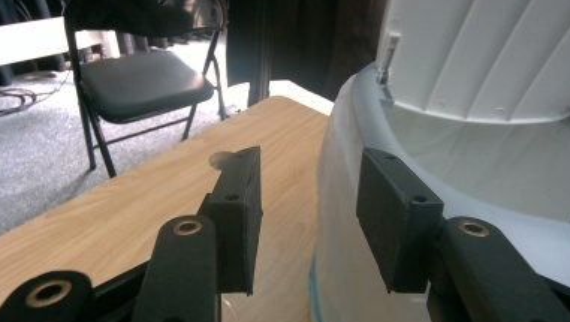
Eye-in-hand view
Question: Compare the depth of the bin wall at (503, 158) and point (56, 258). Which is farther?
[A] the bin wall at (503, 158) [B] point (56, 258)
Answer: B

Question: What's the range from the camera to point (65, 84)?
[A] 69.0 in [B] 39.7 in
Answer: A

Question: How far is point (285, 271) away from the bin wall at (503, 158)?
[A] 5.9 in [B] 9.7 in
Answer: B

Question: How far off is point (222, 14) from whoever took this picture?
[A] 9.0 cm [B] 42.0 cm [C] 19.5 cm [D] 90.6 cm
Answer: D

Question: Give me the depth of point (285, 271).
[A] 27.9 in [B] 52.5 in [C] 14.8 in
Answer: C

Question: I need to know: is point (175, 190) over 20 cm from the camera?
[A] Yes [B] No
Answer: A

